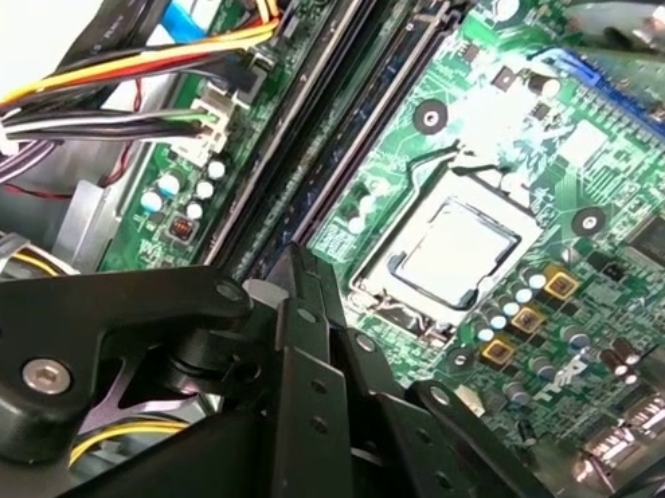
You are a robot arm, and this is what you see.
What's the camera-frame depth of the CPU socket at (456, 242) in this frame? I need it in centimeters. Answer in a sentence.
The CPU socket at (456, 242) lies at roughly 20.3 cm from the camera.

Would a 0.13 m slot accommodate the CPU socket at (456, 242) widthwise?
Yes

